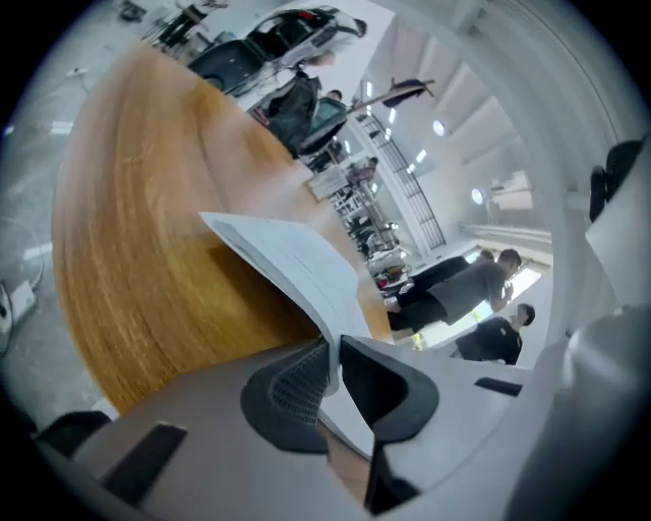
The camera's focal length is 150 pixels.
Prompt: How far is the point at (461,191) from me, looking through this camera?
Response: That's 428.8cm.

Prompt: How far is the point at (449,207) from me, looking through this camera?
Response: That's 474.2cm.

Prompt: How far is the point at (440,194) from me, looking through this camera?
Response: That's 467.6cm.

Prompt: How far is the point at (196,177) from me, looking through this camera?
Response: That's 10.9cm.

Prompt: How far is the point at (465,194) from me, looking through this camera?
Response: That's 426.4cm.

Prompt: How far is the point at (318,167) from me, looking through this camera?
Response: That's 335.2cm.

